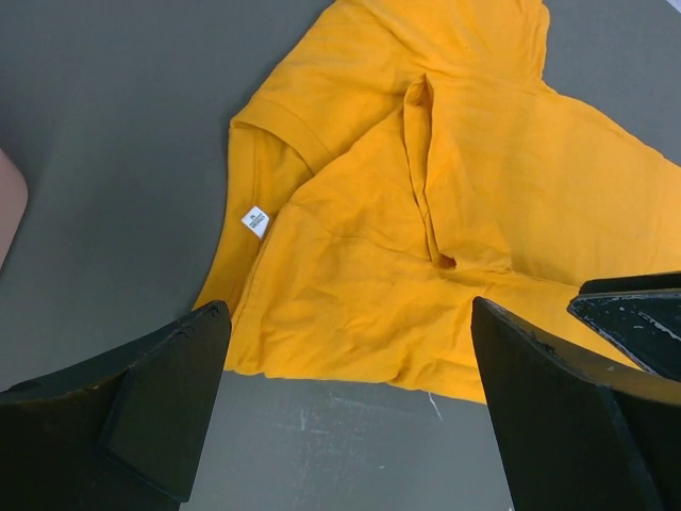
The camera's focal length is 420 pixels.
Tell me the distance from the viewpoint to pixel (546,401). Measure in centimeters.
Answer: Roughly 9.1 cm from the viewpoint.
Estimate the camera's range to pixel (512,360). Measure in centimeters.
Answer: That's 11.0 cm.
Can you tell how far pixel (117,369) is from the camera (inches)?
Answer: About 3.3 in.
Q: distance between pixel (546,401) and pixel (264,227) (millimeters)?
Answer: Straight line: 201 mm.
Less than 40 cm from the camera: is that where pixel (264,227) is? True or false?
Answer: true
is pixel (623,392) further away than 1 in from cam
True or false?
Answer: true
